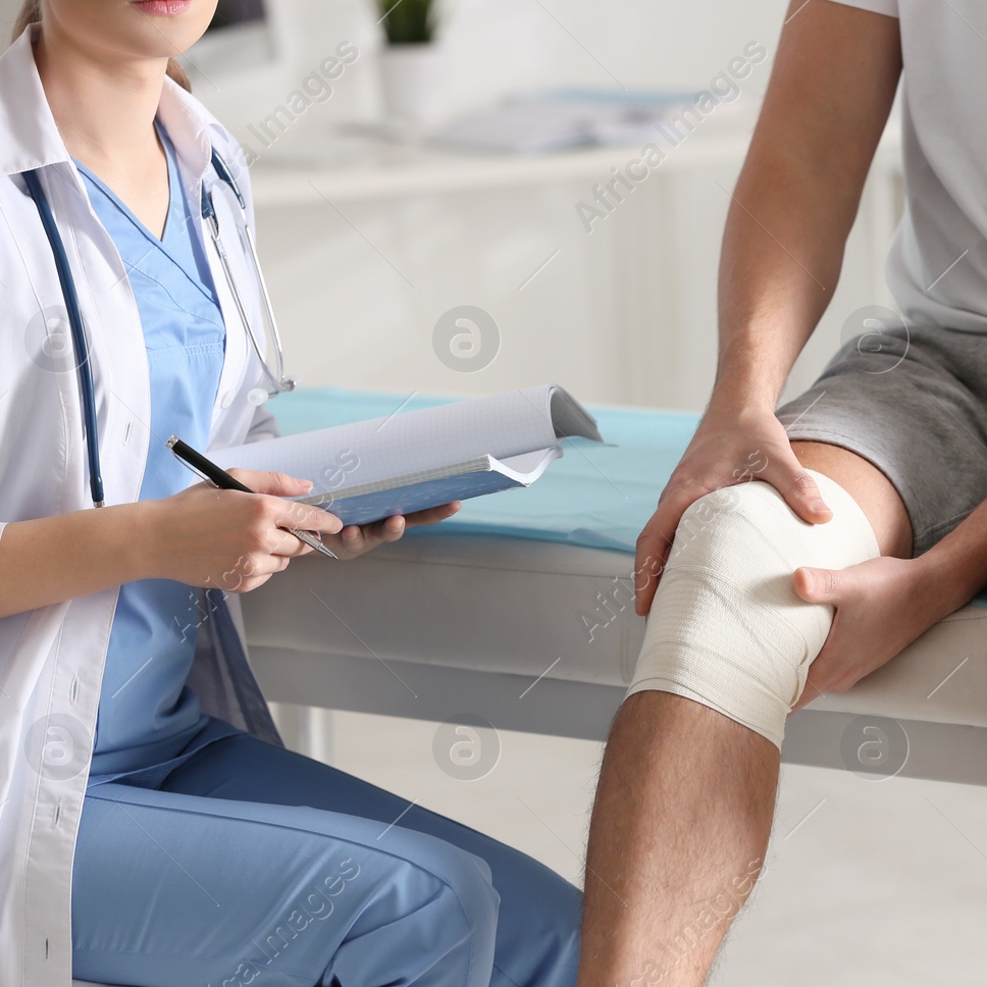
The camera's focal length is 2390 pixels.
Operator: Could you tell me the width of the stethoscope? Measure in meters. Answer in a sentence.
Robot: Side to side, the width of the stethoscope is about 0.16 meters.
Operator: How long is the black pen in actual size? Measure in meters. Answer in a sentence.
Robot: Along its longest axis, the black pen measures 0.14 meters.
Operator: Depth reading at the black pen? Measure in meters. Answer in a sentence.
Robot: In this image, the depth of the black pen is roughly 1.61 meters.
